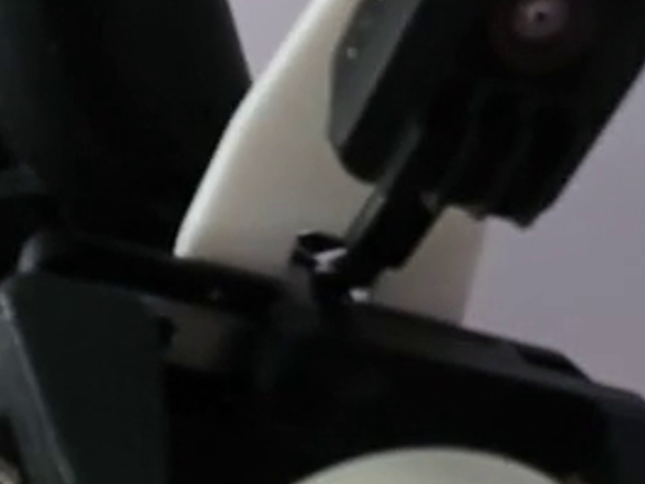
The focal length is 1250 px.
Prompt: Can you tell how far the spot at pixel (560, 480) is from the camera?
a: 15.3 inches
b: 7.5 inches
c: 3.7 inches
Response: b

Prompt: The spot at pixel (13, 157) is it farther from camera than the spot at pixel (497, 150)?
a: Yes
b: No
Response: a

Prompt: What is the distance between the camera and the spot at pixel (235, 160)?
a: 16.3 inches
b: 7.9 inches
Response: b

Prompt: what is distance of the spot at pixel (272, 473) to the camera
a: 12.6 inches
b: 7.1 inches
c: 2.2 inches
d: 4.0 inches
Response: b

